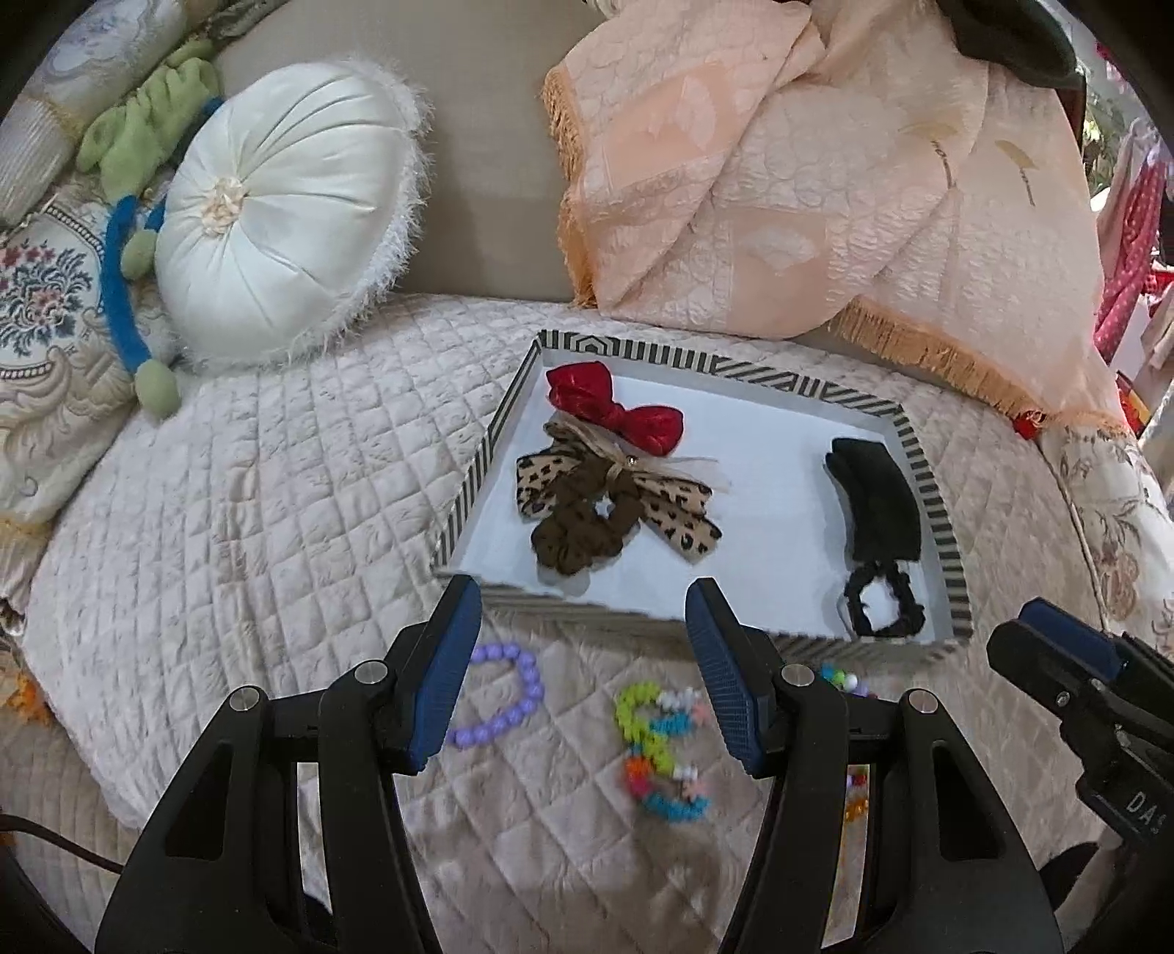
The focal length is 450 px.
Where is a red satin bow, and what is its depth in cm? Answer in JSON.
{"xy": [580, 389], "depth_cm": 29.9}
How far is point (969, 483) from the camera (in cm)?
32.0
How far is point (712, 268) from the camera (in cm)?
40.6
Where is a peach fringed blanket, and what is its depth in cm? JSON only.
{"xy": [772, 170], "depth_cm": 33.0}
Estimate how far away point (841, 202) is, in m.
0.319
